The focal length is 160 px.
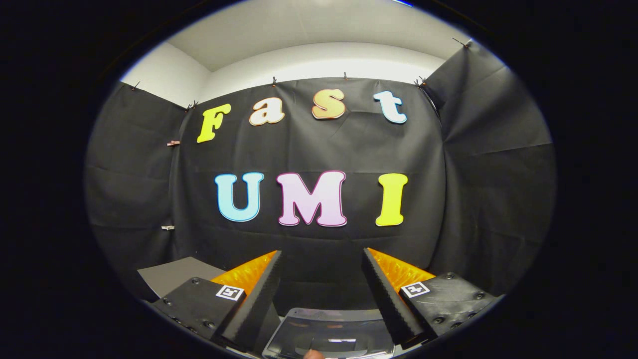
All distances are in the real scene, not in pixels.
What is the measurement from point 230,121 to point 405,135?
3.452ft

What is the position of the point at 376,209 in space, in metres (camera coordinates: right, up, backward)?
(0.262, -0.129, -0.754)

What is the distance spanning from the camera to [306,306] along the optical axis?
721 millimetres

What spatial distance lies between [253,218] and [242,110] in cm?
76.4

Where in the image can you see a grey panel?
[169, 274]

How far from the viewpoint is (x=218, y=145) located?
0.845 metres

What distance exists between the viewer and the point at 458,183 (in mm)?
632

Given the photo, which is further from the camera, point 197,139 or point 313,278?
point 197,139

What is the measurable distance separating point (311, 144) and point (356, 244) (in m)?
0.614

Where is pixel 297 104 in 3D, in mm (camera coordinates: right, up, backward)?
(-139, 544, -828)

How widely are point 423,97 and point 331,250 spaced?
1.212m

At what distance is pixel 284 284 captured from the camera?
757 millimetres

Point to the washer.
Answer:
[331, 334]

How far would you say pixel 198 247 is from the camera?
2.734 feet

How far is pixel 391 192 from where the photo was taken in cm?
75.1

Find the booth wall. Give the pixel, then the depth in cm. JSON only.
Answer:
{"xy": [349, 144], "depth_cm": 78.9}

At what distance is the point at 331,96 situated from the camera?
813 mm

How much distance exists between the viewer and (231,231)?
816mm

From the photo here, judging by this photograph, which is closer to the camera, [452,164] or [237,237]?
[452,164]
